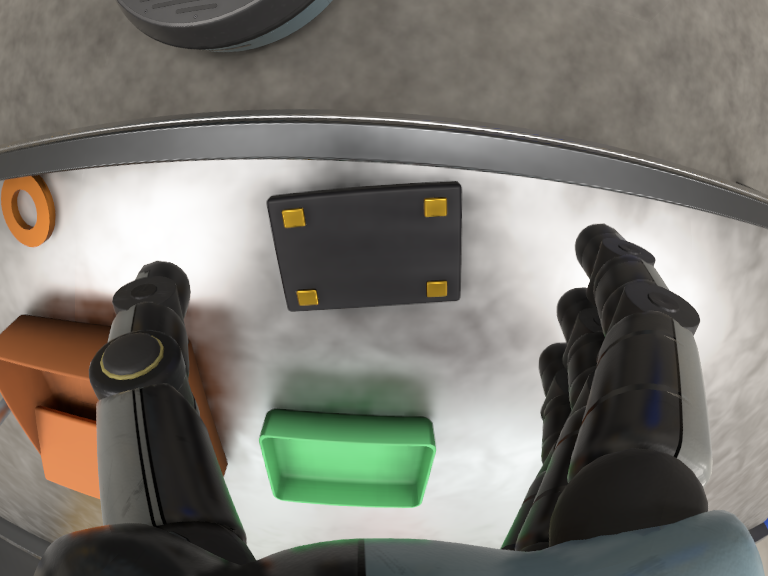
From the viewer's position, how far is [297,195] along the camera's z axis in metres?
0.23

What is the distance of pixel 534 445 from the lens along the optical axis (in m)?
0.36

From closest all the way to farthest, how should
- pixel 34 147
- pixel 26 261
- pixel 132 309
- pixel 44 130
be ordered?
pixel 132 309
pixel 34 147
pixel 26 261
pixel 44 130

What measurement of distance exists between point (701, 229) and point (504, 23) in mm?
898

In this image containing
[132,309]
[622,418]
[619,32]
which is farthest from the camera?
[619,32]

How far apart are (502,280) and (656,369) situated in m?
0.22

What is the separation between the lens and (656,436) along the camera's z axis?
0.04 metres

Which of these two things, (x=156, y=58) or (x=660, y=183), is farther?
(x=156, y=58)

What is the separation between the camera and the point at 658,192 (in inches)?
7.45

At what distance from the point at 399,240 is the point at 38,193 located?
0.29 meters

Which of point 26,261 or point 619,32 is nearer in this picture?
point 26,261

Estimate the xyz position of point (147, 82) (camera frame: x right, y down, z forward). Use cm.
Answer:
(-69.5, -60.4, 90.1)

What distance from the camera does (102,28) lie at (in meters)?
0.80

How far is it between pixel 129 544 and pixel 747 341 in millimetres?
528

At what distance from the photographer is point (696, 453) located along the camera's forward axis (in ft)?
0.14

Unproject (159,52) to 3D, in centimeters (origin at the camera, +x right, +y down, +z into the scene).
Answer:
(-64.5, -67.7, 86.1)

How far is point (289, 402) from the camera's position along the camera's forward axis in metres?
0.33

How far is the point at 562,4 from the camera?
814 mm

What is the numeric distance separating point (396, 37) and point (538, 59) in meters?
0.39

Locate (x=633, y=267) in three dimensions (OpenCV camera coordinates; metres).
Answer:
(0.076, -0.006, 0.103)

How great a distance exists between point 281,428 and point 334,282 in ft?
0.47

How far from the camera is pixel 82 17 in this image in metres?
0.76

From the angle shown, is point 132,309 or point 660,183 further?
point 660,183
